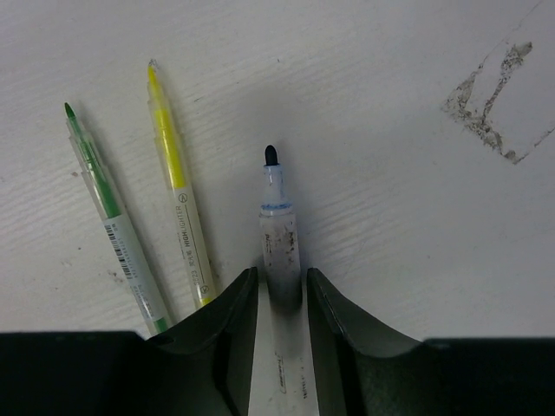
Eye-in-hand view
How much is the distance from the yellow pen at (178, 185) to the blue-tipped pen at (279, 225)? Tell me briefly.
About 1.7 in.
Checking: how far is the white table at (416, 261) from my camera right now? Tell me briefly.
The depth is 6.1 in.
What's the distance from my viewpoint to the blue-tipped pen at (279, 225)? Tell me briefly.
I'd say 5.3 in.
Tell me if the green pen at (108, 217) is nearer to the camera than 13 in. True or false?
true
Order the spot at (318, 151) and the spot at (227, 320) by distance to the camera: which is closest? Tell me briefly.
Closer: the spot at (227, 320)
